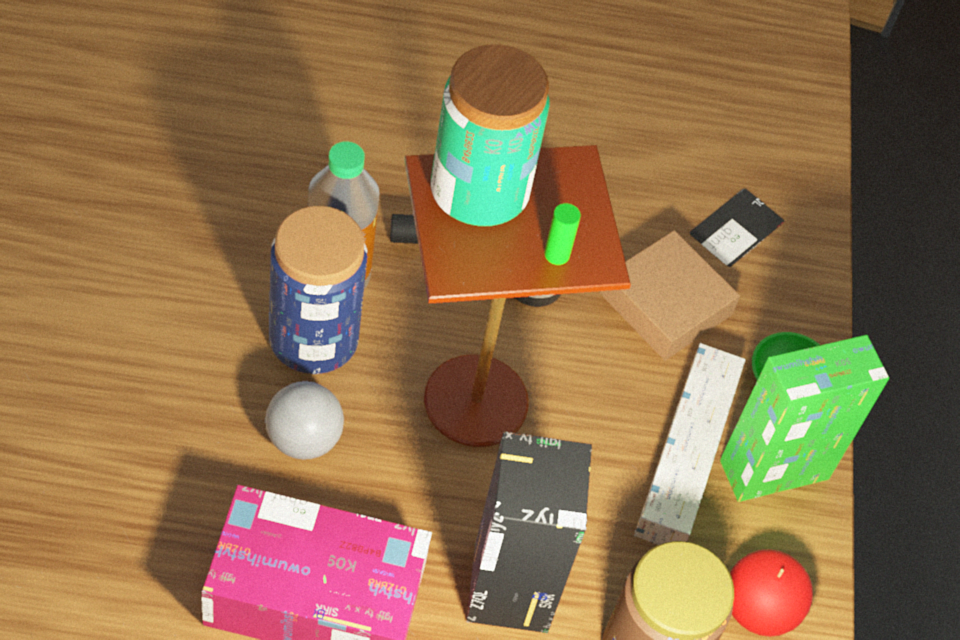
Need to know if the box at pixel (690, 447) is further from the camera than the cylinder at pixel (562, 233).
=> Yes.
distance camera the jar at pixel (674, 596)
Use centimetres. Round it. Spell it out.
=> One hundred thirty-five centimetres.
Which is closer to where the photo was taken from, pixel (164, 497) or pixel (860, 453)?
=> Pixel (164, 497).
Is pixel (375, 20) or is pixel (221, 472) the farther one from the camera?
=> Pixel (375, 20).
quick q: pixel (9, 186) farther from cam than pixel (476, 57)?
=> Yes.
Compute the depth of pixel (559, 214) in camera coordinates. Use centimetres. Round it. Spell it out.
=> One hundred twenty-nine centimetres.
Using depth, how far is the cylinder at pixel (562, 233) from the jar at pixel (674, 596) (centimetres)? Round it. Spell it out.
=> Twenty-nine centimetres.
